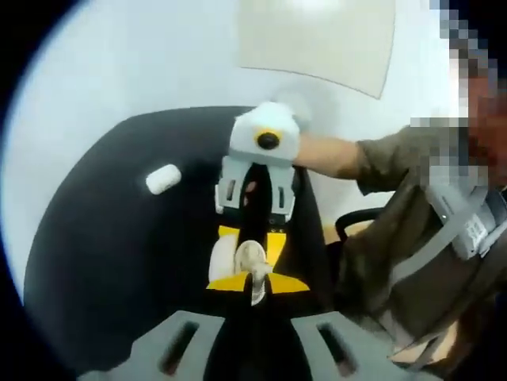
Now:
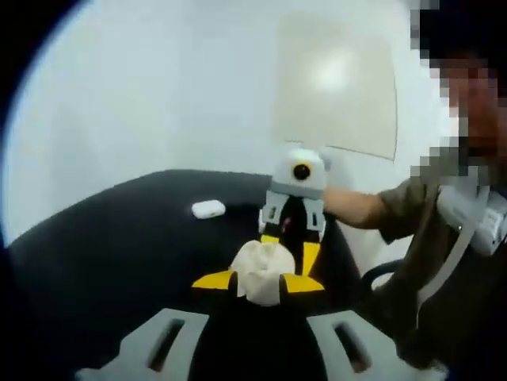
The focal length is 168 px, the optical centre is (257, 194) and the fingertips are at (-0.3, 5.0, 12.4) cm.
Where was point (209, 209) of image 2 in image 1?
[164, 180]
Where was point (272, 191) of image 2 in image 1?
[231, 158]
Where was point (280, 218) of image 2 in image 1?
[240, 196]
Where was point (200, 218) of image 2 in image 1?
[155, 194]
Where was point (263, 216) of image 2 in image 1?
[220, 196]
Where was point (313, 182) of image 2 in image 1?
[282, 152]
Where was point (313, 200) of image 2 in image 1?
[281, 169]
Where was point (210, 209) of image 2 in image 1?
[165, 179]
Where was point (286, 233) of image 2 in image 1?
[248, 207]
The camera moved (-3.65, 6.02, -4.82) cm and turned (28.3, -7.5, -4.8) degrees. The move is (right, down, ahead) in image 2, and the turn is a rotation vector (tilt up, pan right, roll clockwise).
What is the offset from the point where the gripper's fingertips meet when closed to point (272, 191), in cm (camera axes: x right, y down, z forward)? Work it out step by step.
Match in image 1: (231, 158)
Lens distortion: small
With the camera's turn undone = (231, 158) rotated by (-28.3, 7.5, 4.8) degrees = (253, 242)
Shift in y = 242 − 191 = 51 px
Pixels from centre = 242 − 194 = 48 px
Depth = (focal length × move down − pixels from centre × move ahead) / shift = (168 × 6.02 − 48 × (-4.82)) / 51 = (1011.36 − (-231.36)) / 51 = 1242.72 / 51 = 24.4 cm
Right of the camera = (x − centre x) × depth / focal length = (272 − 257) × 24.4 / 168 = 2.2 cm
Down from the camera = (y − centre y) × depth / focal length = (191 − 194) × 24.4 / 168 = -0.4 cm
From the fingertips = (right, down, depth) − fingertips = (2.2, -0.4, 24.4) − (-0.3, 5.0, 12.4) = (2.5, -5.4, 12.0) cm
Would closing now pinch that exact spot? no
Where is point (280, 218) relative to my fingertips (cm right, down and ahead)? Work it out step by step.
Match in image 1: (240, 196)
Lens distortion: small
With the camera's turn undone = (240, 196) rotated by (-28.3, 7.5, 4.8) degrees = (258, 286)
Shift in y = 286 − 218 = 68 px
Pixels from centre = 286 − 194 = 92 px
Depth = (focal length × move down − pixels from centre × move ahead) / shift = (168 × 6.02 − 92 × (-4.82)) / 68 = (1011.36 − (-443.44)) / 68 = 1454.8 / 68 = 21.4 cm
Right of the camera = (x − centre x) × depth / focal length = (280 − 257) × 21.4 / 168 = 2.9 cm
Down from the camera = (y − centre y) × depth / focal length = (218 − 194) × 21.4 / 168 = 3.1 cm
From the fingertips = (right, down, depth) − fingertips = (2.9, 3.1, 21.4) − (-0.3, 5.0, 12.4) = (3.2, -1.9, 9.0) cm
Would closing now pinch that exact spot? no
